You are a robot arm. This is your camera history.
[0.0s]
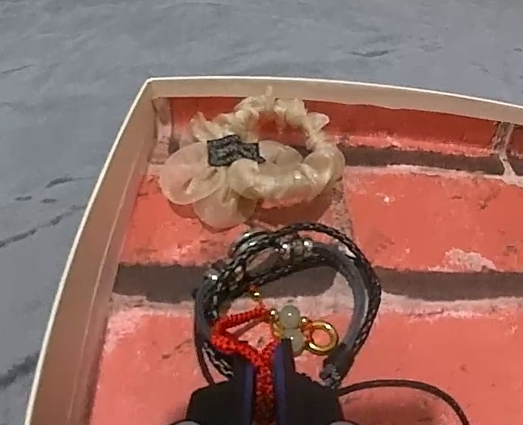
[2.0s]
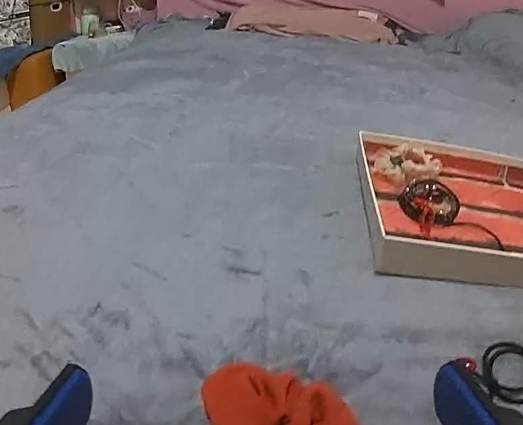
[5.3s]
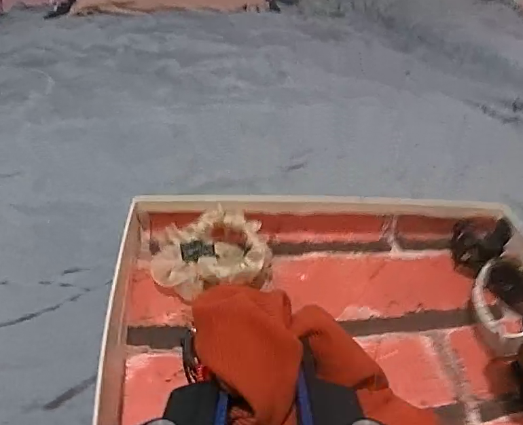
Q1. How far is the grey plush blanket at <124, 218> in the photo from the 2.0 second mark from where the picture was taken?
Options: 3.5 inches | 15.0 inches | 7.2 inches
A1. 15.0 inches

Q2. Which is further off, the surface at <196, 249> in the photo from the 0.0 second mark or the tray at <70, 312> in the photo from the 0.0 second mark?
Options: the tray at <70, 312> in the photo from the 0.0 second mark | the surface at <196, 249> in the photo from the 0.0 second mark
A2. the surface at <196, 249> in the photo from the 0.0 second mark

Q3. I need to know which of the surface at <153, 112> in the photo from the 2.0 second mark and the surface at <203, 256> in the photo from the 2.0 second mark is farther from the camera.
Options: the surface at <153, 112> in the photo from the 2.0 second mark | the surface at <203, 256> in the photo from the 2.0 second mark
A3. the surface at <153, 112> in the photo from the 2.0 second mark

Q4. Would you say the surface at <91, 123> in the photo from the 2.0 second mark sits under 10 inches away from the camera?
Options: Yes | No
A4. No

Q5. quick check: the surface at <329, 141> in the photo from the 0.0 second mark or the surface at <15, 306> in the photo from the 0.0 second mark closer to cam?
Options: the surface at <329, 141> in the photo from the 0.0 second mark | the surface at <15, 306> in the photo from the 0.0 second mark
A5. the surface at <15, 306> in the photo from the 0.0 second mark

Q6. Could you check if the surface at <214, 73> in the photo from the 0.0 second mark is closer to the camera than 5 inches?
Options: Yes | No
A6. No

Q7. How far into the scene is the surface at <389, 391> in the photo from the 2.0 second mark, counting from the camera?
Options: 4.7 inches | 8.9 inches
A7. 8.9 inches

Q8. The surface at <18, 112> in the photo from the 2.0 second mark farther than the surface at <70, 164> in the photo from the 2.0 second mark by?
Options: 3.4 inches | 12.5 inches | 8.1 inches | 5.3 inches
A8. 8.1 inches

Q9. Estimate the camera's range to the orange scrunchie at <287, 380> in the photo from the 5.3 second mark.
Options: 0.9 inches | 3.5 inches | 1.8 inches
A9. 3.5 inches

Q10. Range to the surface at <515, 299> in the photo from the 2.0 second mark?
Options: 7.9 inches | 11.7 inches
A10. 11.7 inches

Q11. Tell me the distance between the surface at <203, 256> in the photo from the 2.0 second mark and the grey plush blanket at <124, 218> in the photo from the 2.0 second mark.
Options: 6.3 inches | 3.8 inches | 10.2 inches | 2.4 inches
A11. 3.8 inches

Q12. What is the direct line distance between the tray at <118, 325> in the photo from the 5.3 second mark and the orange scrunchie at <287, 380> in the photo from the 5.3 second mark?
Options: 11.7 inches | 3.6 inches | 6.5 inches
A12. 6.5 inches

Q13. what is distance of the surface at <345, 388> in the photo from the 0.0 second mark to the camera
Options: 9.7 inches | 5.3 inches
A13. 5.3 inches

